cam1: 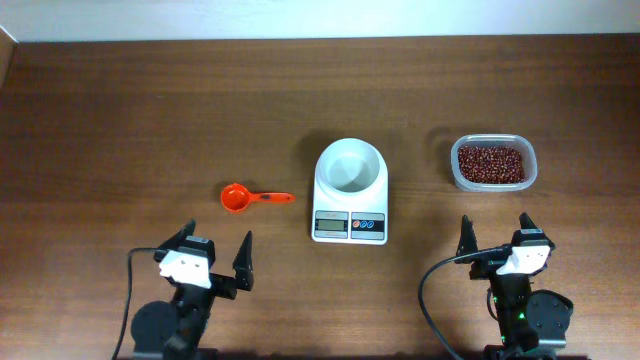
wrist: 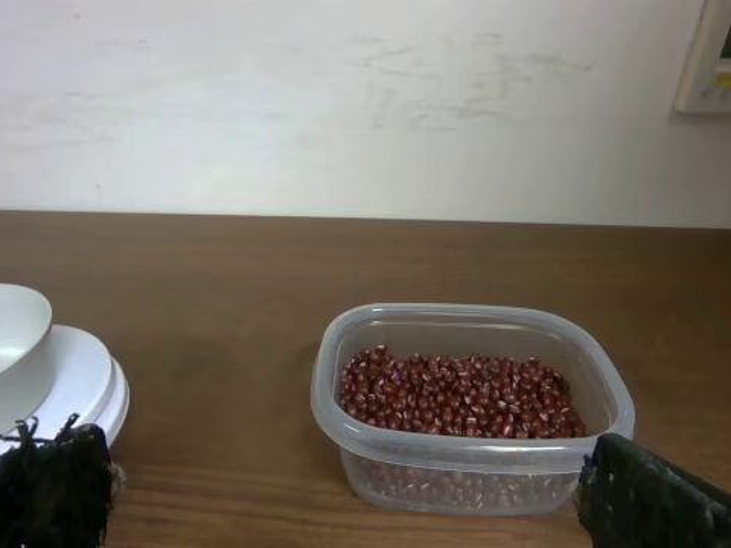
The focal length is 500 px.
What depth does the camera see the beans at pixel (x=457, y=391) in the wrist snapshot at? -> 0.281 m
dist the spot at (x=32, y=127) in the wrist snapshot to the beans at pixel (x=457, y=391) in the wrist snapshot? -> 0.591 m
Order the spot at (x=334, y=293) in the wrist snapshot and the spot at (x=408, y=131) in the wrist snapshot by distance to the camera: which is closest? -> the spot at (x=334, y=293) in the wrist snapshot
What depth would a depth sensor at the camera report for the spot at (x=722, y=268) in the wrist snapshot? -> 0.522 m
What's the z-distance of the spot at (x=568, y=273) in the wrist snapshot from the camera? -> 0.506 m
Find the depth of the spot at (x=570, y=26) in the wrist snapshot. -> 0.512 m
